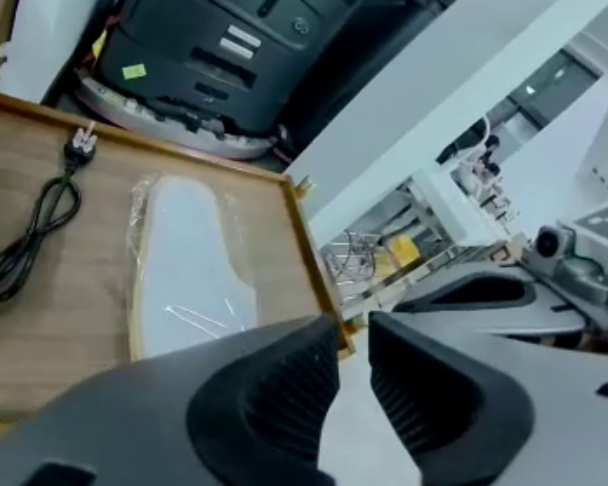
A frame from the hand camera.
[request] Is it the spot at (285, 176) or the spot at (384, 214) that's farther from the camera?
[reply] the spot at (384, 214)
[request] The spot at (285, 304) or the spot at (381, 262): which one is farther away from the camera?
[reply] the spot at (381, 262)
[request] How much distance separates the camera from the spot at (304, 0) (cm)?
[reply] ~50.5 cm
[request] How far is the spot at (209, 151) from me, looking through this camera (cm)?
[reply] ~81.2 cm
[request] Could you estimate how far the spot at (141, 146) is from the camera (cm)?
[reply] ~28.8 cm
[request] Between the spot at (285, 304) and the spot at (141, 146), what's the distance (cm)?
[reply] ~26.0 cm
